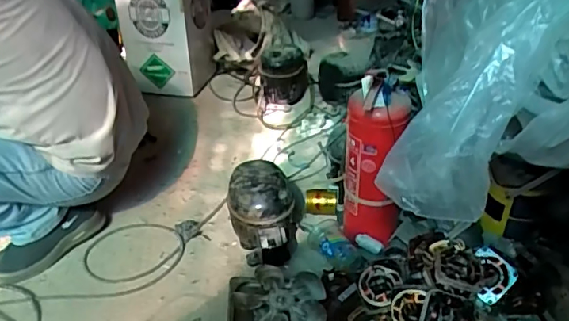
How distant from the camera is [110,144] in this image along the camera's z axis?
1035mm

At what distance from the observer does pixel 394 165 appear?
2.087ft

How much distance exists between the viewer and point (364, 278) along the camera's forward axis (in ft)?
3.071

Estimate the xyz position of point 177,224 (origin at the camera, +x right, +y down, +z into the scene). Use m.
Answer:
(-0.259, 0.156, 1.233)

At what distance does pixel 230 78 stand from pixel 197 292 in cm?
89.8

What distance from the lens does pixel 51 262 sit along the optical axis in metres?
1.142

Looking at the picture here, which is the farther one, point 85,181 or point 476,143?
point 85,181

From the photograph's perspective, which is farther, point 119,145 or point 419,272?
point 119,145

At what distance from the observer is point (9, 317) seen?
102.3 cm

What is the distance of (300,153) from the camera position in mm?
1476

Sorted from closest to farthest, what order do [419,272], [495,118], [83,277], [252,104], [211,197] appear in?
1. [495,118]
2. [419,272]
3. [83,277]
4. [211,197]
5. [252,104]

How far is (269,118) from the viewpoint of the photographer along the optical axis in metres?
1.646

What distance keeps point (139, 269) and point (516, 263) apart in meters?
0.786

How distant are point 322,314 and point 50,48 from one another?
0.673 metres

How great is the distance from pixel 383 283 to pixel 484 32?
1.696ft

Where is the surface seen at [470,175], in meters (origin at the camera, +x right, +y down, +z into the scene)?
(0.223, 0.018, 0.611)

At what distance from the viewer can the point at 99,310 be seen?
1034 millimetres

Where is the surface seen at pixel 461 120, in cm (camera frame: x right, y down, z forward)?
(20.1, -4.6, 57.6)

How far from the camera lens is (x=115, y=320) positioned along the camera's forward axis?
1.015 meters

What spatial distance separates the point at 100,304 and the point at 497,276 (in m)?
0.783

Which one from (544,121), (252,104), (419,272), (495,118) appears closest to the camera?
(544,121)

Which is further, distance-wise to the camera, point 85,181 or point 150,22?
point 150,22

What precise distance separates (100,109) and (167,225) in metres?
0.345
